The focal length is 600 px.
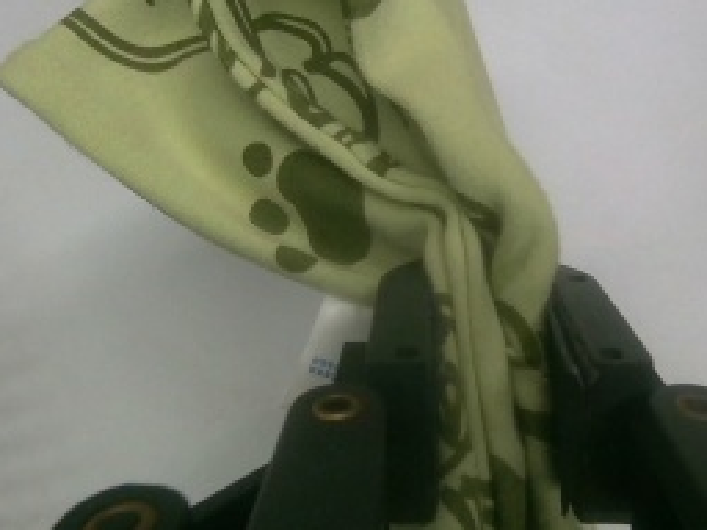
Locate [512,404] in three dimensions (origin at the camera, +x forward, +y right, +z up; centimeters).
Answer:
(8.7, 2.4, -2.1)

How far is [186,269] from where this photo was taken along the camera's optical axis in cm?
25.9

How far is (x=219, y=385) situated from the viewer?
0.843 feet

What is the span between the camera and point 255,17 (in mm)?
105

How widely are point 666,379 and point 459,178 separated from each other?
269 millimetres

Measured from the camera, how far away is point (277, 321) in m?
0.264

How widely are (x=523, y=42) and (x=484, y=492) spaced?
10.74 inches

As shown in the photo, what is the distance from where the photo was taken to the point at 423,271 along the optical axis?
98 mm

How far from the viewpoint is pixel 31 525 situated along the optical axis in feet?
0.784

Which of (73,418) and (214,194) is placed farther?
(73,418)

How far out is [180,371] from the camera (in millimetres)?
255

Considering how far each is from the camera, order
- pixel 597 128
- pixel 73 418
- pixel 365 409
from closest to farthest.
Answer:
pixel 365 409 < pixel 73 418 < pixel 597 128

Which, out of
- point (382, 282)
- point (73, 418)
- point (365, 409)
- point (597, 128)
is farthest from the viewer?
point (597, 128)

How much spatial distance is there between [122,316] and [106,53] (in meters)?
0.169

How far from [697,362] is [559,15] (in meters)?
0.202

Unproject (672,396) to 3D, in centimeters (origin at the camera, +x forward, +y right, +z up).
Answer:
(6.8, 3.8, -1.6)

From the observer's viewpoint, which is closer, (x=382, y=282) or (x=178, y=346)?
(x=382, y=282)

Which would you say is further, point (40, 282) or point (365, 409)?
point (40, 282)

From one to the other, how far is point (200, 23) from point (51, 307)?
0.184 meters

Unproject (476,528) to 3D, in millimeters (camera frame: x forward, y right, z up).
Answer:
(80, 17, -36)

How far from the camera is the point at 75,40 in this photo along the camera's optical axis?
100 mm

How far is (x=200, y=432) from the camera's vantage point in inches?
10.00

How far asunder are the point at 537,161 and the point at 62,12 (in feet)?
0.719
